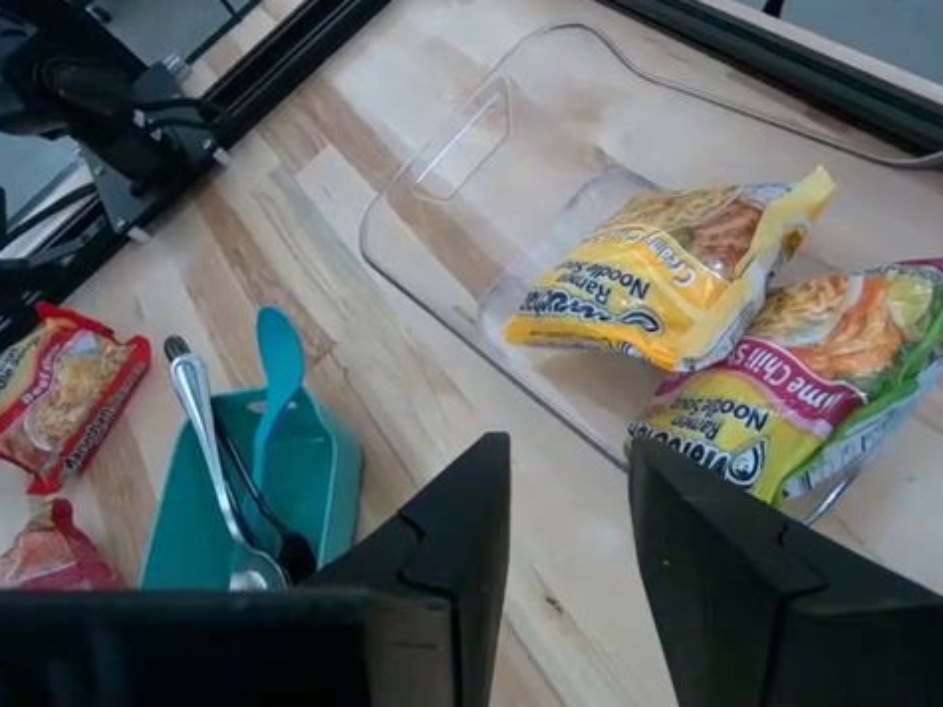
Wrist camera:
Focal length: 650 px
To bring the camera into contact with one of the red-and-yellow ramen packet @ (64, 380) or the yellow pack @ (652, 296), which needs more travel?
the red-and-yellow ramen packet

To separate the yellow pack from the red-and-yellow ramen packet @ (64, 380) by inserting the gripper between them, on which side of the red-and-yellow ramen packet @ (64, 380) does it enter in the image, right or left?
right

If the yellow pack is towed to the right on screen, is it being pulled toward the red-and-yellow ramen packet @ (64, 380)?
no

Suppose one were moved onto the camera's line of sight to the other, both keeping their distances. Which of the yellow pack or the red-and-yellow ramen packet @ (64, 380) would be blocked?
the red-and-yellow ramen packet

